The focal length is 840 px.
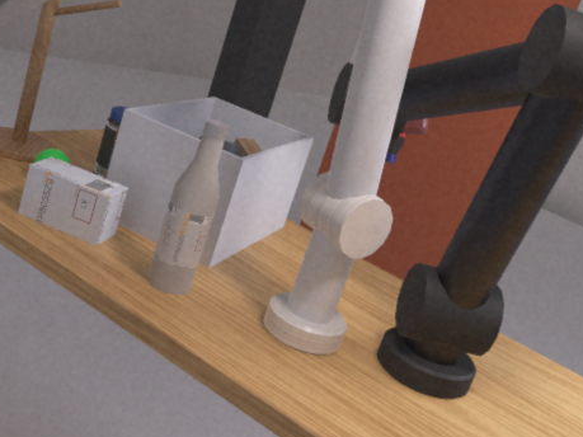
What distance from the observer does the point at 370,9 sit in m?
0.951

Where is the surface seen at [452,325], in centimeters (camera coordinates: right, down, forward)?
(20.0, 13.3, 105.3)

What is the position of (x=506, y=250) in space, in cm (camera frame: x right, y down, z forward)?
(25.5, 3.8, 100.9)

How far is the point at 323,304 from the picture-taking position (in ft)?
3.517

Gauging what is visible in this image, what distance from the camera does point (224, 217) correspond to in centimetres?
119.8

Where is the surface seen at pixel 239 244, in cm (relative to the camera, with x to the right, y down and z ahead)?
(-8.1, 4.0, 130.8)

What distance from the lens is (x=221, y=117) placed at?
58.75 inches

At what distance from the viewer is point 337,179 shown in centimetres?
102.3

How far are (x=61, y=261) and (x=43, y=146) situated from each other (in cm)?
41.3

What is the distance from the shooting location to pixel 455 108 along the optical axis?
3.617 feet

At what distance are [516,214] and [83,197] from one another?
57.3 centimetres

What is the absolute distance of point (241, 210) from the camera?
1.252 meters

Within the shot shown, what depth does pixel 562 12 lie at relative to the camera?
0.885 metres

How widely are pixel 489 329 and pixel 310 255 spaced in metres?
0.242

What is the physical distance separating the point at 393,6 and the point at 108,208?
0.482 metres

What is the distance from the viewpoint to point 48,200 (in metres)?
1.165
